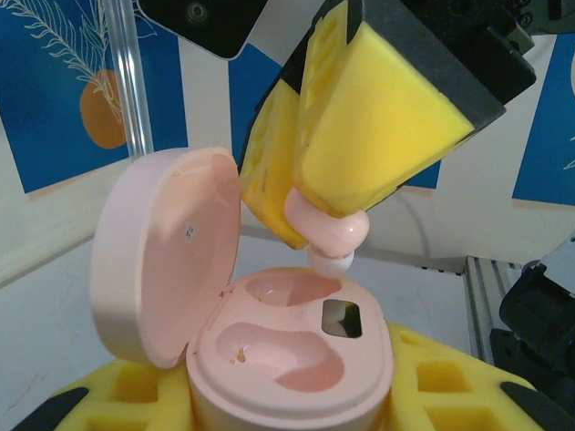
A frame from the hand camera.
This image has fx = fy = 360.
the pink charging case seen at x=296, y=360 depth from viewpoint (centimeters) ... 7.4
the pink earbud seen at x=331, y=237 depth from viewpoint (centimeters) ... 8.1
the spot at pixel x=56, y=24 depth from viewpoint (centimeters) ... 62.3
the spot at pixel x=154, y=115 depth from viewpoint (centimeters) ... 80.8
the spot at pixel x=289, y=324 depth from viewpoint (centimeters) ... 8.0
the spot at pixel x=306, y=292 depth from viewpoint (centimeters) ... 9.4
